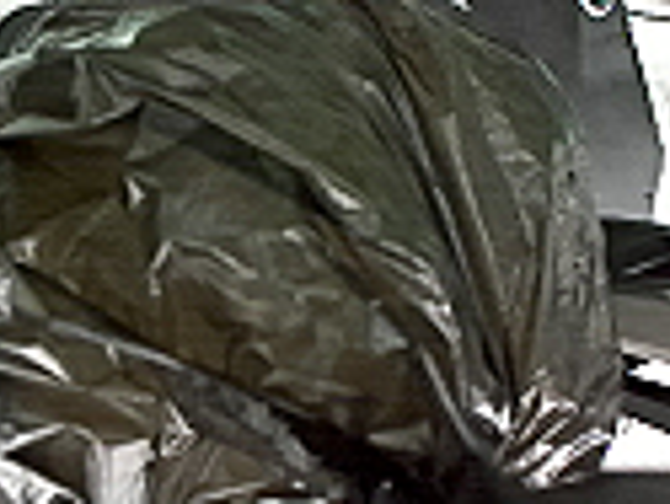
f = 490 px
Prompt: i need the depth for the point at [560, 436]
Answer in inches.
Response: Depth: 5.4 inches.

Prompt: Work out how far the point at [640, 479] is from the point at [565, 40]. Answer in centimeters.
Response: I'd say 57.1 centimeters.

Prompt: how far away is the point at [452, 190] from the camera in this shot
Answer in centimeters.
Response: That's 13.7 centimeters.

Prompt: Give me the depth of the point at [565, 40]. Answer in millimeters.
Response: I'd estimate 535 millimeters.

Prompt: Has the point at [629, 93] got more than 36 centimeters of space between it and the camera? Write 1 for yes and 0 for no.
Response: 1

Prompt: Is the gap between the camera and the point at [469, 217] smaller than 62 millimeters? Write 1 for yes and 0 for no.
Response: 0

